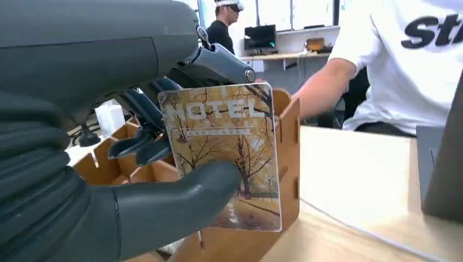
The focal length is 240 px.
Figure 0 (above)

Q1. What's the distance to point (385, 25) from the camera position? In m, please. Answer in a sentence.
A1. That's 0.653 metres.

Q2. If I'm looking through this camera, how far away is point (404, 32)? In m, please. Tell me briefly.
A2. About 0.641 metres.

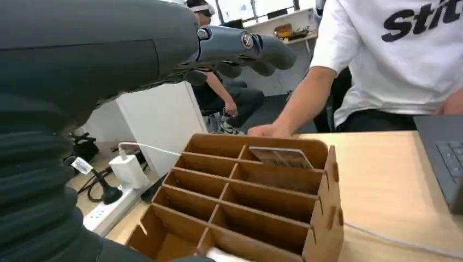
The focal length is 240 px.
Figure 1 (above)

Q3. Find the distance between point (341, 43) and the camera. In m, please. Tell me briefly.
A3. 0.692 metres.

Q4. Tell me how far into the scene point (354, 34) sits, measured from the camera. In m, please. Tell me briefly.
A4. 0.698 metres or so.

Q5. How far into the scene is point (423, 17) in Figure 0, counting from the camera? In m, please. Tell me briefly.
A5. 0.610 metres.

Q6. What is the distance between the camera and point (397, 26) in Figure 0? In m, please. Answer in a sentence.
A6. Point (397, 26) in Figure 0 sits about 0.645 metres away.

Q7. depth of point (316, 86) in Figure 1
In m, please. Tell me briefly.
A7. Estimated at 0.677 metres.

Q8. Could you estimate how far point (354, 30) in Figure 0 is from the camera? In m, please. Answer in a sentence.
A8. I'd say 0.676 metres.

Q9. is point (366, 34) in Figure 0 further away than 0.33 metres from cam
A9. yes

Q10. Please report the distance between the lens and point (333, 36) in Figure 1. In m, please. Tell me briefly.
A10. Around 0.695 metres.

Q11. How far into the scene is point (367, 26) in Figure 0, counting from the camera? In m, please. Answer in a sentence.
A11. That's 0.666 metres.

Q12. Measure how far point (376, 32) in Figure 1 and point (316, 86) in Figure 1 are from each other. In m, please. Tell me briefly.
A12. roughly 0.238 metres

